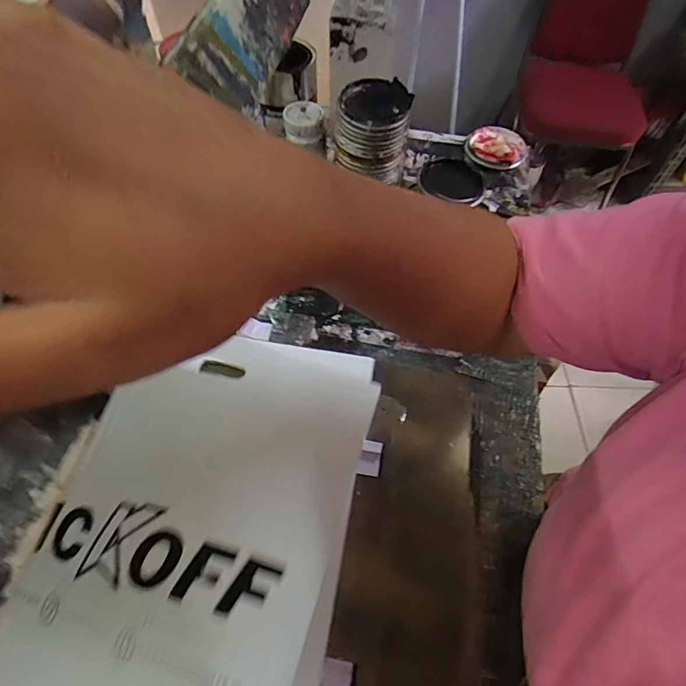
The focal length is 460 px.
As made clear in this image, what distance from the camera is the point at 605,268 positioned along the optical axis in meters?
0.261

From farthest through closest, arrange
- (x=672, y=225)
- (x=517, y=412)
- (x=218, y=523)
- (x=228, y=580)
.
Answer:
1. (x=517, y=412)
2. (x=218, y=523)
3. (x=228, y=580)
4. (x=672, y=225)

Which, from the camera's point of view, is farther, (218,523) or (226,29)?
(218,523)

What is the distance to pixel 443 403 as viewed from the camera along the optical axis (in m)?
0.568

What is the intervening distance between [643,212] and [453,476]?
35.2 cm

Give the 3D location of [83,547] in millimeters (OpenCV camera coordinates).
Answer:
(-221, 174, 391)

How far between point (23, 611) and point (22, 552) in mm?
398

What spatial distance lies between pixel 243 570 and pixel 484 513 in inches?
10.88

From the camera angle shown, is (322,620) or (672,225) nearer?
(672,225)

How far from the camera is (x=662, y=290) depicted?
0.804 ft

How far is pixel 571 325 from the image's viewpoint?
0.281 metres

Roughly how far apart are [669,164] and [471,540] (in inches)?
77.94

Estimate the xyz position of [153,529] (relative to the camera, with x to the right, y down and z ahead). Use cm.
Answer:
(-15.2, 14.9, 36.7)

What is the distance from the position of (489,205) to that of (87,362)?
2.477ft

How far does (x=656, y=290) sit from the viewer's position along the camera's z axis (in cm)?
24.8

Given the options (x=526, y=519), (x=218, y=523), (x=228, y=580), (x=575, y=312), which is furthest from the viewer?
(x=526, y=519)

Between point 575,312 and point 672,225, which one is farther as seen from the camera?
point 575,312

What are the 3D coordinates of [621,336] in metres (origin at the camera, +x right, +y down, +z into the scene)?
(0.161, -0.004, 0.266)

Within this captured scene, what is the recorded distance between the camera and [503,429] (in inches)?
21.26

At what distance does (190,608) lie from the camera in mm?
324

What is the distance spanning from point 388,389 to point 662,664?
14.21 inches

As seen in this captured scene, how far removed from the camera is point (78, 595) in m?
0.368

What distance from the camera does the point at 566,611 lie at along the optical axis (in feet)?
1.076
